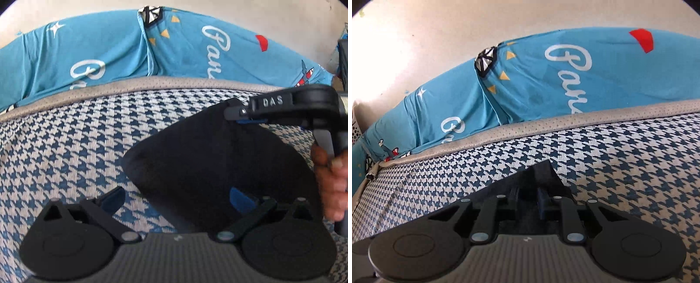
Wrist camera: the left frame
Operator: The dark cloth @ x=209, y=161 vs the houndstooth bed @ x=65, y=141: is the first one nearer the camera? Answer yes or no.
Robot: yes
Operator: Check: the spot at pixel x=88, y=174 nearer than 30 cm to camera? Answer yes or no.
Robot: yes
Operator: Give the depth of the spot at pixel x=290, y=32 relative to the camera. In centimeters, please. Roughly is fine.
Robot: It's about 43 cm away.
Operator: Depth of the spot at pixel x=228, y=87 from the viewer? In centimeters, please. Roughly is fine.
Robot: I'd estimate 35 cm.
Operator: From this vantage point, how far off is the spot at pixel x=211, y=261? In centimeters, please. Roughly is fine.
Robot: About 5 cm.
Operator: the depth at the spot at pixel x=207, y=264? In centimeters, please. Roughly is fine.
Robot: It's about 4 cm away.
